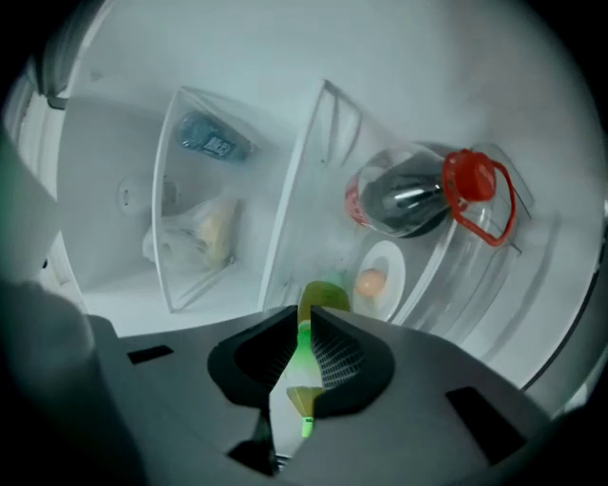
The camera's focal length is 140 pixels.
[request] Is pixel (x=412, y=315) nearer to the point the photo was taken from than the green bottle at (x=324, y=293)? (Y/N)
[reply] Y
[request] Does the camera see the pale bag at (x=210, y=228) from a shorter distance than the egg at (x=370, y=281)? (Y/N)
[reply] N
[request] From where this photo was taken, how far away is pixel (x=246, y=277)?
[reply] About 43.5 cm from the camera.
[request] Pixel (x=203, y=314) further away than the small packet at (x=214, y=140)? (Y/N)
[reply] Y
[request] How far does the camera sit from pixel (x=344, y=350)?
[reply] I'd estimate 6.6 cm.
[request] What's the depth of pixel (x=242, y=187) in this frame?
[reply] Maybe 40.3 cm.
